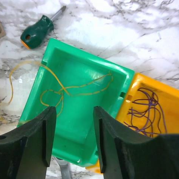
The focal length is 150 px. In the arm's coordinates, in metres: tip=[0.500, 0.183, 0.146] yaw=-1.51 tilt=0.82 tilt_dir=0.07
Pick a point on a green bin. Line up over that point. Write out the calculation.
Green bin: pixel (79, 71)
Going straight down, the gripper lands at: (77, 97)
Error right in the picture ≈ 0.005 m
Error up in the picture ≈ 0.048 m
Picture right, in the arm's axes = (cos(yaw), sin(yaw)) = (cos(-1.51), sin(-1.51)) = (0.061, -0.998)
Picture up, in the arm's axes = (-sin(yaw), cos(yaw)) = (0.998, 0.061)
Move = error right * picture right + error up * picture up = 0.005 * (0.061, -0.998) + 0.048 * (0.998, 0.061) = (0.048, -0.002) m
Goal = tip + move = (0.500, 0.183) + (0.048, -0.002) = (0.548, 0.181) m
Length of the move = sqrt(0.048^2 + (-0.002)^2) = 0.048 m
Lined up to begin with (within 0.02 m)? 0.048 >= 0.02, so no
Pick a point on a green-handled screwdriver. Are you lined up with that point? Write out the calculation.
Green-handled screwdriver: pixel (38, 31)
Going straight down, the gripper lands at: (77, 97)
Error right in the picture ≈ -0.060 m
Error up in the picture ≈ 0.111 m
Picture right, in the arm's axes = (cos(yaw), sin(yaw)) = (cos(-1.51), sin(-1.51)) = (0.061, -0.998)
Picture up, in the arm's axes = (-sin(yaw), cos(yaw)) = (0.998, 0.061)
Move = error right * picture right + error up * picture up = -0.060 * (0.061, -0.998) + 0.111 * (0.998, 0.061) = (0.107, 0.067) m
Goal = tip + move = (0.500, 0.183) + (0.107, 0.067) = (0.607, 0.250) m
Length of the move = sqrt(0.107^2 + 0.067^2) = 0.126 m
Lined up (within 0.02 m)? 0.126 >= 0.02, so no
